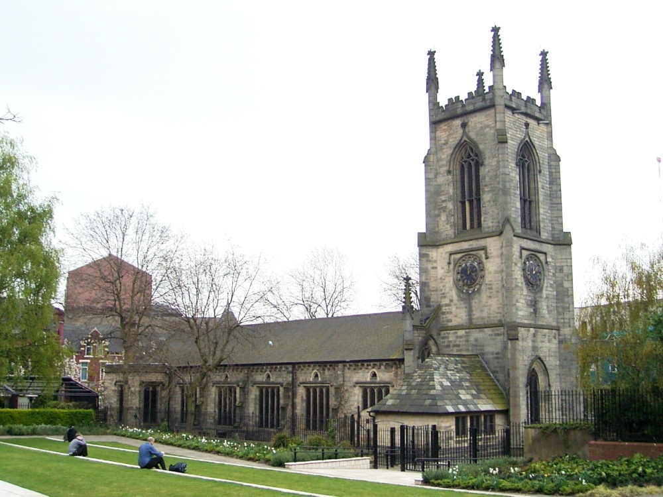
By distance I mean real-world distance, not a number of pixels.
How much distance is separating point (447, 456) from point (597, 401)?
25.2 ft

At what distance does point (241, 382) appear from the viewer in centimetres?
4784

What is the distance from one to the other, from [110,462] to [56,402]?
1022 inches

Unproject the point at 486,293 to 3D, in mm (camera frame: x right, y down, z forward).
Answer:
(7688, 2246, 37406)

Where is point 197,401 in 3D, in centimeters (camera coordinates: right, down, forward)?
(-871, 997, 4934)

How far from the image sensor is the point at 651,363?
28.9m

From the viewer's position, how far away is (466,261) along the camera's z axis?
38.7 m

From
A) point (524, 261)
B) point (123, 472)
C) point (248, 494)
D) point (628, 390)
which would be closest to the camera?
point (248, 494)

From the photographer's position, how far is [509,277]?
3647cm

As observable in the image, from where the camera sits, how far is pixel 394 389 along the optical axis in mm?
36531

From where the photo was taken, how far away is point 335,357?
4269 cm

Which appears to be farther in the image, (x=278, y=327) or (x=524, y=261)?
(x=278, y=327)

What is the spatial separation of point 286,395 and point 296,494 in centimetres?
2923

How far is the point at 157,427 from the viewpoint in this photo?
47.4 metres

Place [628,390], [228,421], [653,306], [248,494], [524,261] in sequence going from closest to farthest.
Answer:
[248,494], [628,390], [653,306], [524,261], [228,421]

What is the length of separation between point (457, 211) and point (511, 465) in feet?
58.3

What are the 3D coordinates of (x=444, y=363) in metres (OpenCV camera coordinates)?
(5.23, 5.32, 34.97)

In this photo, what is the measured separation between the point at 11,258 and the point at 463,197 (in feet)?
73.1

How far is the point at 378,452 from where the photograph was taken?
30.7 meters

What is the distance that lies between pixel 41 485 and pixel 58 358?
69.2ft

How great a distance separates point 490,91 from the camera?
3875cm

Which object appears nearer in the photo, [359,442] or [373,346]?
[359,442]

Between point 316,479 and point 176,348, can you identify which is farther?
point 176,348
